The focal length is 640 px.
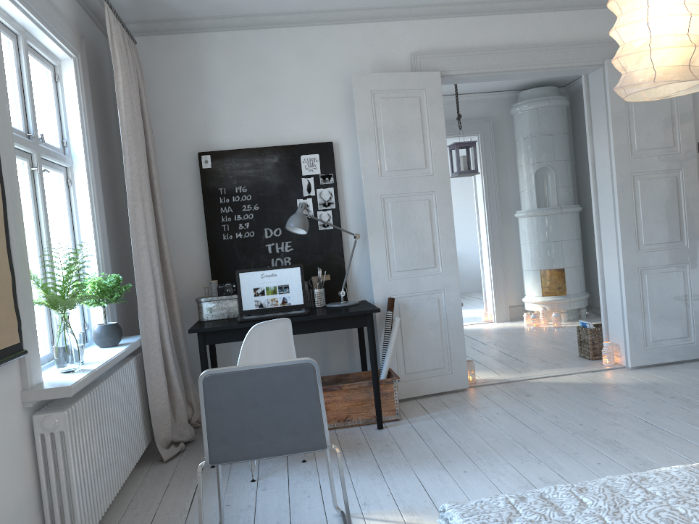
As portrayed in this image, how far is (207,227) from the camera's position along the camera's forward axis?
4.51m

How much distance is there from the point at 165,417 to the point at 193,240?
4.28 feet

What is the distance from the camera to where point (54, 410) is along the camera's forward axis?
2496mm

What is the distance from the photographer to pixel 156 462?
12.4 feet

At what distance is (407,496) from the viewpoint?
9.59 ft

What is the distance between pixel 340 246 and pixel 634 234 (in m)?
2.23

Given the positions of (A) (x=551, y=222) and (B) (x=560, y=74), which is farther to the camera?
(A) (x=551, y=222)

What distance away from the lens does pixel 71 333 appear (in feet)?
9.00

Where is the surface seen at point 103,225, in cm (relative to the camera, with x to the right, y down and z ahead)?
(-144, -21, 377)

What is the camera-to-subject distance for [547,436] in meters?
3.57

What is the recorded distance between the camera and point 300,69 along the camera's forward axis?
4618 mm

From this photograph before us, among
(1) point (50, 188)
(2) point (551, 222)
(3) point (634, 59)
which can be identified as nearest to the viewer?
(3) point (634, 59)

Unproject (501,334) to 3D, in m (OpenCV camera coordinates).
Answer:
(1.68, 0.79, 7.07)

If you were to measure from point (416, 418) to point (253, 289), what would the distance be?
1.36 meters

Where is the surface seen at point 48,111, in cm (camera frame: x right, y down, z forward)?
(-161, -81, 346)

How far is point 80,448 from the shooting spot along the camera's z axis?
259 centimetres

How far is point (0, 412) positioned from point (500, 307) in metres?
6.47

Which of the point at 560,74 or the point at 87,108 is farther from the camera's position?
the point at 560,74

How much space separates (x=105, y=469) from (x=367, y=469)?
128cm

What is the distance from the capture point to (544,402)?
4246 millimetres

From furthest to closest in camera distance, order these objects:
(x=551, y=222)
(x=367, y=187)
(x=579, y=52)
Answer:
(x=551, y=222), (x=579, y=52), (x=367, y=187)

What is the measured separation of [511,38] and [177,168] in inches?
103

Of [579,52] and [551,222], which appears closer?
[579,52]
